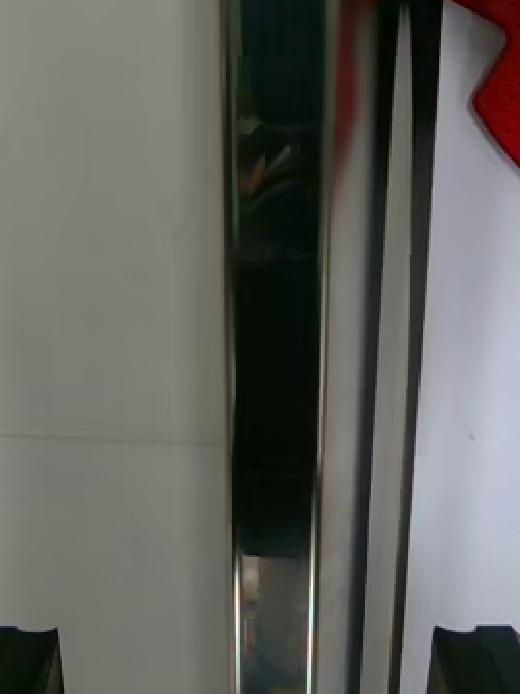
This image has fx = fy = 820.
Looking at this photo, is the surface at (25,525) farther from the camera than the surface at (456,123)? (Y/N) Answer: Y
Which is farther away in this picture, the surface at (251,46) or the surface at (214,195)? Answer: That's the surface at (214,195).
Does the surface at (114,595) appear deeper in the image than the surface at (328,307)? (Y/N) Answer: Y
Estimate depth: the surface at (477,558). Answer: That's 5.3 inches.
